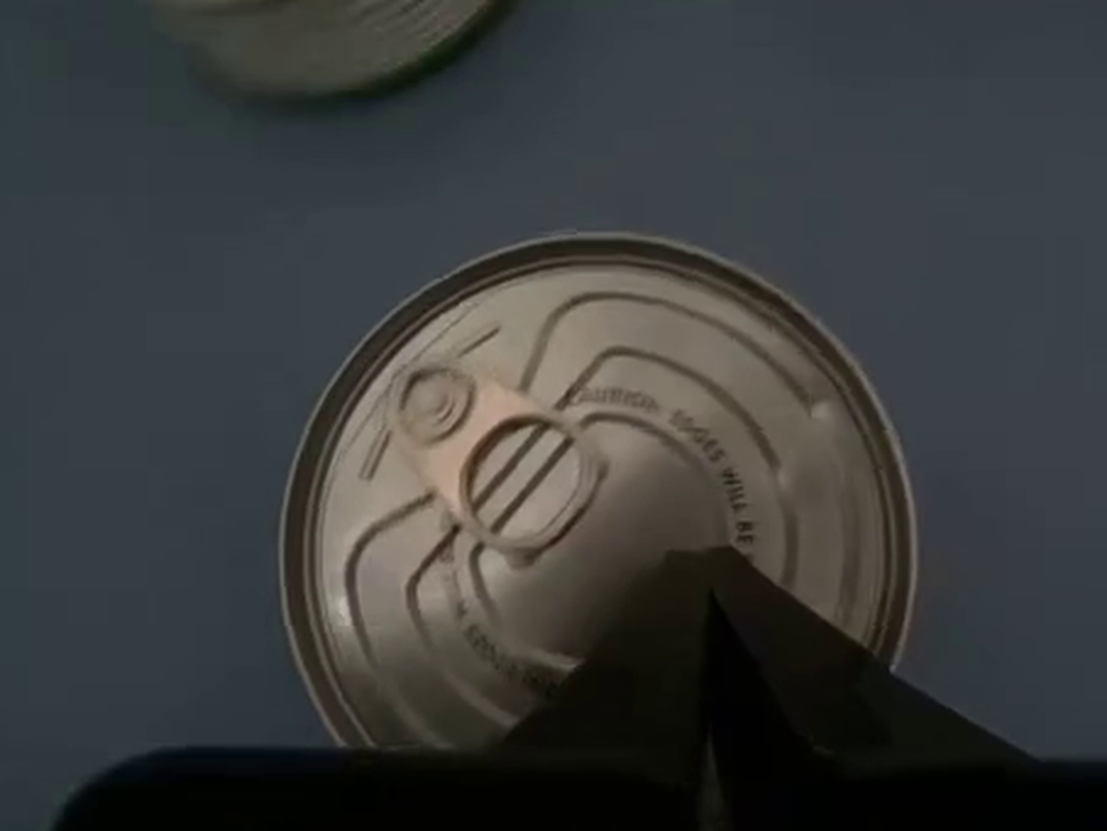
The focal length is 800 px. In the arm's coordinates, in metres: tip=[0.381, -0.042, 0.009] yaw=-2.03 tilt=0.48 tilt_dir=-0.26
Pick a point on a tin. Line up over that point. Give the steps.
Tin: pixel (597, 490)
Going straight down, the gripper lands at: (701, 573)
Gap right in the picture ≈ -0.014 m
Gap up in the picture ≈ 0.013 m
Picture right, in the arm's axes = (cos(yaw), sin(yaw)) = (cos(-2.03), sin(-2.03)) = (-0.443, -0.896)
Picture up, in the arm's axes = (-sin(yaw), cos(yaw)) = (0.896, -0.443)
Move = gap right * picture right + gap up * picture up = -0.014 * (-0.443, -0.896) + 0.013 * (0.896, -0.443) = (0.018, 0.007) m
New position = tip + move = (0.381, -0.042) + (0.018, 0.007) = (0.399, -0.035) m
Distance to move = sqrt(0.018^2 + 0.007^2) = 0.019 m
Lined up to begin with (within 0.02 m)? 0.019 < 0.02, so yes
